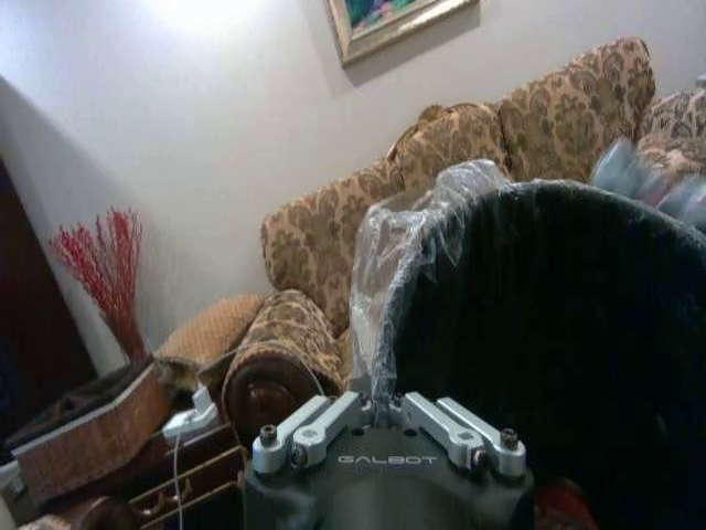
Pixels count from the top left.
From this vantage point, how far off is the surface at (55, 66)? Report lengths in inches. About 73.0 in
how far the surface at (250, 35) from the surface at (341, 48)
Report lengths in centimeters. About 48.6 cm
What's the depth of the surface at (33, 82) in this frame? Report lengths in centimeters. About 185.8 cm
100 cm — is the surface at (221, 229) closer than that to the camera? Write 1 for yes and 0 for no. 0
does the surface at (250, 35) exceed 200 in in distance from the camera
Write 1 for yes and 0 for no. 0
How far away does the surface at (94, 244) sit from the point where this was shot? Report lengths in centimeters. About 185.5 cm
